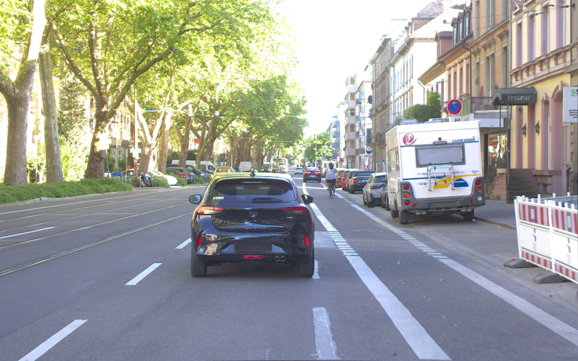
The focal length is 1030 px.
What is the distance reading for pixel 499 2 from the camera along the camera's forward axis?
169 feet

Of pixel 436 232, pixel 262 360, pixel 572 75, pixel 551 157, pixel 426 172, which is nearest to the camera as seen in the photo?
pixel 262 360

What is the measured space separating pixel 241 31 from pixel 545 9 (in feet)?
70.8

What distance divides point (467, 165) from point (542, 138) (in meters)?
15.0

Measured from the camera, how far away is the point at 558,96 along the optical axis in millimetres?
38669

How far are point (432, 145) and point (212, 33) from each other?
35866mm

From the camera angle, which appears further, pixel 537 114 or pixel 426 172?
pixel 537 114

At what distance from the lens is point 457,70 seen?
66.0 meters

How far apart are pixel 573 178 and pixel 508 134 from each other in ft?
16.5

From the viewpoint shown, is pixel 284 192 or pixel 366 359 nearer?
pixel 366 359

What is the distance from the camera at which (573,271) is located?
13.4 metres

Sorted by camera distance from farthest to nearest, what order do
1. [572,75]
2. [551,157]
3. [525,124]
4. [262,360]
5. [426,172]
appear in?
[525,124] > [551,157] > [572,75] > [426,172] > [262,360]

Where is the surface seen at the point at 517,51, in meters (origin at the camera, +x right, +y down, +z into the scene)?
(10.38, -5.61, 46.36)

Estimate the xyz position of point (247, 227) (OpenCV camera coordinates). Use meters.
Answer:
(-0.51, 0.65, 13.34)

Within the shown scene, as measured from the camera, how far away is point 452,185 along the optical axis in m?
27.9

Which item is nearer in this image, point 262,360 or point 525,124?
point 262,360

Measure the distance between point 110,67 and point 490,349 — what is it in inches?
2263

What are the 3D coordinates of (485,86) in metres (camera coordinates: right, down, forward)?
(10.57, -4.79, 54.87)

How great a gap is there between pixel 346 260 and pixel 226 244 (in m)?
4.26

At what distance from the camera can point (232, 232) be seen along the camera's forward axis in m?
13.3

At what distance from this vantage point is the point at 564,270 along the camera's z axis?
1406 cm

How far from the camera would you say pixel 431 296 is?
12.5m

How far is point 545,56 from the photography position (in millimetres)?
40506
